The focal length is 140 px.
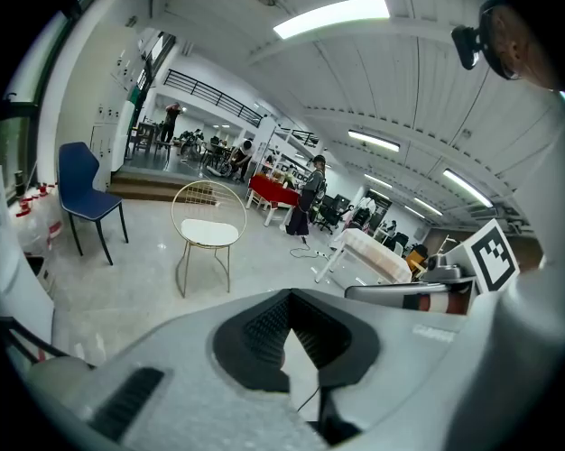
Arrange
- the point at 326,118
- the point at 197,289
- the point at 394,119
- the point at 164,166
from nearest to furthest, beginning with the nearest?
the point at 197,289
the point at 394,119
the point at 164,166
the point at 326,118

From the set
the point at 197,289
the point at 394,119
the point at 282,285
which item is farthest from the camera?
the point at 394,119

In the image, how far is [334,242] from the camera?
4.837ft

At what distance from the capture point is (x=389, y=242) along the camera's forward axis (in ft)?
16.804

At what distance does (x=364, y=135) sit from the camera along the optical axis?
87.84 inches

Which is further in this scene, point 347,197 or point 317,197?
point 347,197

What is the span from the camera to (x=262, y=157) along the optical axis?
316.1cm

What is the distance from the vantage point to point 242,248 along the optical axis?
5.385 feet

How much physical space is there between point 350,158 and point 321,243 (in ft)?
12.937

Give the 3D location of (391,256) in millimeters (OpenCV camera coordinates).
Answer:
(1108, 322, 1158)

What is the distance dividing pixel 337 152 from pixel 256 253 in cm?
507.3

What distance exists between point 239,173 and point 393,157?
4.513m

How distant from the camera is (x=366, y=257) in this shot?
4.088 feet

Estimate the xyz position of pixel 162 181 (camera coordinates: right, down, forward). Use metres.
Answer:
(-1.984, -0.714, 1.780)

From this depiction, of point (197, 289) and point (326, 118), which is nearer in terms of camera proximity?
point (197, 289)

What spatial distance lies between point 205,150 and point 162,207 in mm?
3520

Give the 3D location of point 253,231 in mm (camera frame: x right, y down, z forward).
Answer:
(-464, 93, 2137)

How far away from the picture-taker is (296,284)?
57.82 inches

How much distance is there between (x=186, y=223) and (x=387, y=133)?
3727 millimetres

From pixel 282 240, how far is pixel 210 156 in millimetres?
3533

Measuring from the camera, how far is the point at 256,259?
1.581 meters

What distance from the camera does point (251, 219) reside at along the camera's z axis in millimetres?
2504

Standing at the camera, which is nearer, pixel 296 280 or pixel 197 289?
pixel 197 289
